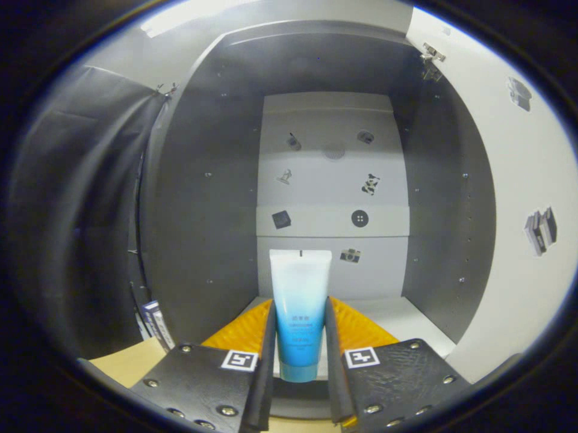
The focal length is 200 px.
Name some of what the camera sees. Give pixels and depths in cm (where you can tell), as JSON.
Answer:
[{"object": "open cabinet", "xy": [333, 180], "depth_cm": 45.6}, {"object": "light wooden tabletop", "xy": [128, 364]}, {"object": "white floor shelf", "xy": [393, 319], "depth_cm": 30.9}, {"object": "cabinet door", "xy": [519, 198]}]

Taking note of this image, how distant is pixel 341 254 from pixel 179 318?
37.1 cm

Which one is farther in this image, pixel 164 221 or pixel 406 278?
pixel 406 278

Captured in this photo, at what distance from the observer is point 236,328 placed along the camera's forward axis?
96 millimetres

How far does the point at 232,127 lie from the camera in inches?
13.73

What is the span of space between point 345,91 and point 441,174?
40.5 centimetres

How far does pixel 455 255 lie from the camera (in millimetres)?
229

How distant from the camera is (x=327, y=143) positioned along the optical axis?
0.462 meters

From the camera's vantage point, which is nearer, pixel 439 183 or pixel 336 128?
pixel 439 183

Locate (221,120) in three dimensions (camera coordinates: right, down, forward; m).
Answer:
(-0.126, -0.203, 0.310)

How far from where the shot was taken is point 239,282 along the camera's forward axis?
373 millimetres

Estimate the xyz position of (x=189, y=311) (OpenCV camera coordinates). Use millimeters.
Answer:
(-143, 150, 221)

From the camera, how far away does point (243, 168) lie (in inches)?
16.01

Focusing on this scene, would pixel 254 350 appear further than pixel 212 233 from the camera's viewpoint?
No

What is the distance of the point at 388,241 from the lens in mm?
432

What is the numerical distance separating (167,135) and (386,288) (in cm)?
56.5

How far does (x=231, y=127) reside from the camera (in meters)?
0.344

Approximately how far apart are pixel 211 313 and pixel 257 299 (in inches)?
7.45
